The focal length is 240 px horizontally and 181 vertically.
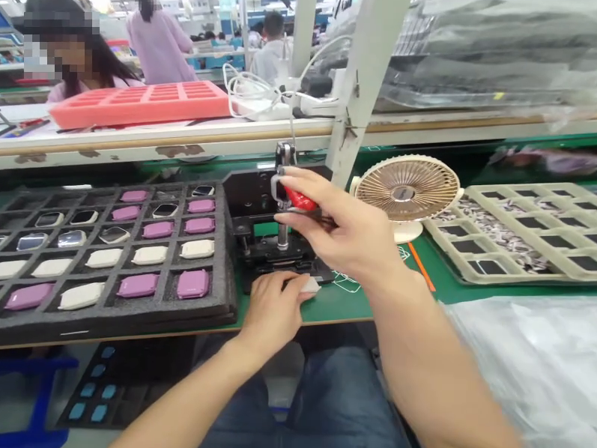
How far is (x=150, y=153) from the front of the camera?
393 mm

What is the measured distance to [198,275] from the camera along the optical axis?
287 mm

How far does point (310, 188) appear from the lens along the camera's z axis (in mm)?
218

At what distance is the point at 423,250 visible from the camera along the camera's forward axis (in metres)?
0.515

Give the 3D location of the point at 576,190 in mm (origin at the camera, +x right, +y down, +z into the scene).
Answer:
(580, -88, 623)

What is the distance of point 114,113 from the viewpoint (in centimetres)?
38.9

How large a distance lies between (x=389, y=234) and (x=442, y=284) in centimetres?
29.2

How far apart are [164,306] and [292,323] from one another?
0.170 meters

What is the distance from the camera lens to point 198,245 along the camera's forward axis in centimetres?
33.4

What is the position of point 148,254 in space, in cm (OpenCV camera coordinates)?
(-22.5, 6.1, 32.0)

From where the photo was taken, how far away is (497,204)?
1.866 feet

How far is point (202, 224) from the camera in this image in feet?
1.241

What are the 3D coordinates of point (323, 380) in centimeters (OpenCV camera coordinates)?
(4.9, 42.5, 47.5)

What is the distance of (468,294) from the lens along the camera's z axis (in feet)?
1.413

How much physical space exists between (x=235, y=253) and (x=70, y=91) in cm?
104.1

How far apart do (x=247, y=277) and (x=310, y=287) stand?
0.114m

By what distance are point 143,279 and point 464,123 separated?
61.8 cm
